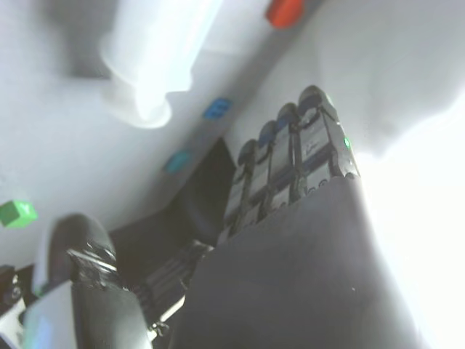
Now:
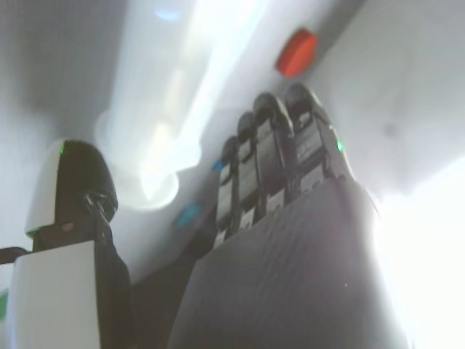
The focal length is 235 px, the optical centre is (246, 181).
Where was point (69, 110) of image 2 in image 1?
[76, 27]
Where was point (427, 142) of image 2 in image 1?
[396, 100]
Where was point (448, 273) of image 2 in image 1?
[401, 219]
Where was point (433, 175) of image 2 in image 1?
[397, 131]
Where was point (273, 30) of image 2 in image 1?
out of view
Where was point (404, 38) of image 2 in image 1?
[387, 0]
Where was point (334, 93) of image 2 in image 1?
[320, 50]
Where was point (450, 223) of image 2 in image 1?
[407, 174]
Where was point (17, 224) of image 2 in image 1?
[24, 134]
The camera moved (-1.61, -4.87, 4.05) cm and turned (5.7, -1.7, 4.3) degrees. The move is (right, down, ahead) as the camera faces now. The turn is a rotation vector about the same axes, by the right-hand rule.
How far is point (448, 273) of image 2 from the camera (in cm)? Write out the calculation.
In image 1: (401, 219)
Lens distortion: small
Corrected for the turn = (401, 219) rotated by (-5.7, 1.7, -4.3) degrees = (418, 232)
Shift in y = 232 − 273 = -41 px
Pixels from centre = 232 − 181 = 51 px
Depth = (focal length × move down − pixels from centre × move ahead) ÷ shift = (235 × (-4.87) − 51 × 4.05) ÷ (-41) = (-1144.45 − 206.55) ÷ (-41) = -1351 ÷ (-41) = 33.0 cm
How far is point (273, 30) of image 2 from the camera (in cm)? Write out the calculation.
In image 1: out of view, so can't triangulate
Depth ≈ 24.7 cm
